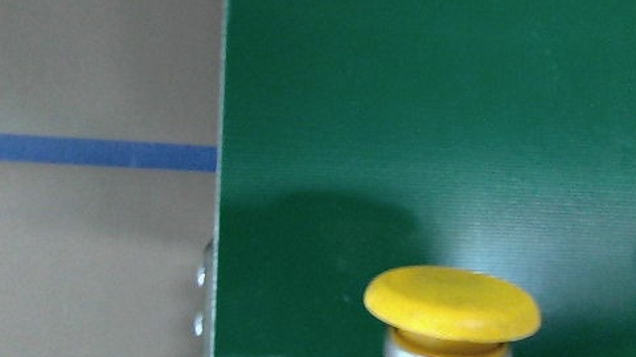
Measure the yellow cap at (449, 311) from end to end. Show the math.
Actual size: about 4.1 cm
Edge pixels: (366, 305), (540, 318)
Apparent size = sqrt((540 - 366)^2 + (318 - 305)^2) = 174 px
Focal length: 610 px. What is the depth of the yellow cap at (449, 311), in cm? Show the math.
Depth = focal length * actual size / apparent size = 610 * 4.1 / 174 = 14.4 cm
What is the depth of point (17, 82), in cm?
23.0
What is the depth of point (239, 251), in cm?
17.6
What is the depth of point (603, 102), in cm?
18.5
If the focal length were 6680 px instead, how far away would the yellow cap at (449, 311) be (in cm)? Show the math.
Depth = focal length * actual size / apparent size = 6680 * 4.1 / 174 = 157.4 cm
